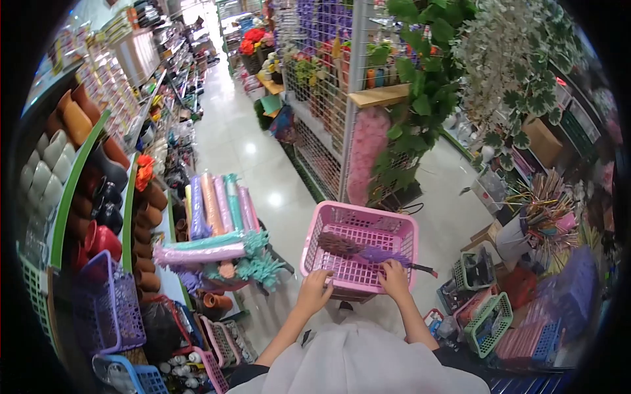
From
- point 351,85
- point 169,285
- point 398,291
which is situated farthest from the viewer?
point 169,285

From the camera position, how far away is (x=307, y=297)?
44.4cm

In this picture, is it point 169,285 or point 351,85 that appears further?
point 169,285

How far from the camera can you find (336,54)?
64.9cm

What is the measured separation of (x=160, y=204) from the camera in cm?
95.1

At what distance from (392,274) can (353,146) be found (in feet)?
1.805

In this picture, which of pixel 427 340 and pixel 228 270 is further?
pixel 228 270

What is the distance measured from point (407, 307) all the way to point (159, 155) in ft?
5.916

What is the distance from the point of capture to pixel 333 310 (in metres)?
1.220

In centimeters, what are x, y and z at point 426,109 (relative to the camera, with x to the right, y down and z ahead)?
(39.8, -32.2, 62.9)

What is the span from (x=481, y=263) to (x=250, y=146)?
6.946 meters

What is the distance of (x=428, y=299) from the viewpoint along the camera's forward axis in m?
1.248

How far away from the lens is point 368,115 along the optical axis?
0.725 m

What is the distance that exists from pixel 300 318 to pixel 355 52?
788 millimetres

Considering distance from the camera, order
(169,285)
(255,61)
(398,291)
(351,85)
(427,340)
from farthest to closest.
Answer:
(255,61) > (169,285) > (351,85) > (398,291) > (427,340)

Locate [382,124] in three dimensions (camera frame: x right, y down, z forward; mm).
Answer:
(249, -284, 747)

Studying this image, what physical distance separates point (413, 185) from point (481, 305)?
1.233 m

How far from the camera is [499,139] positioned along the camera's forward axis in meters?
0.484

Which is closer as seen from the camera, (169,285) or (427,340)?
(427,340)

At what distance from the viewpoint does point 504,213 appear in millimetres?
1354

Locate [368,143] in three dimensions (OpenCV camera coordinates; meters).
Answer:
(0.202, -0.216, 0.810)

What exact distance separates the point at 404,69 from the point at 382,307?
1416 millimetres

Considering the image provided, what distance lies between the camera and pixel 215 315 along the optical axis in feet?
3.415
